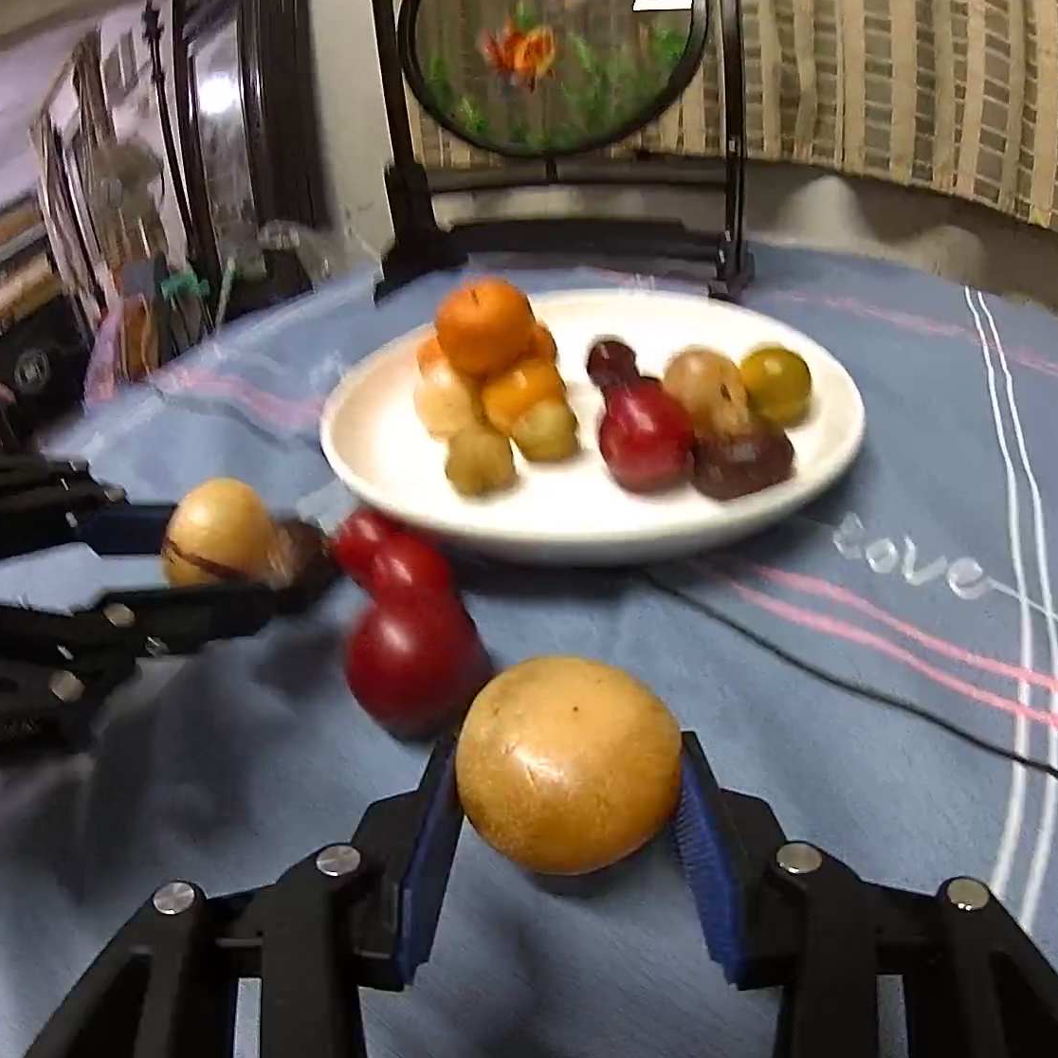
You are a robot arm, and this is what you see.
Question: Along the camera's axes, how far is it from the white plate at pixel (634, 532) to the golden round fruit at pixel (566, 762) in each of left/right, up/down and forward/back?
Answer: 1.9 cm left; 4.8 cm down; 7.4 cm back

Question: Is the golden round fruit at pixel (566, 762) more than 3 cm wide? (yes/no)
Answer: yes

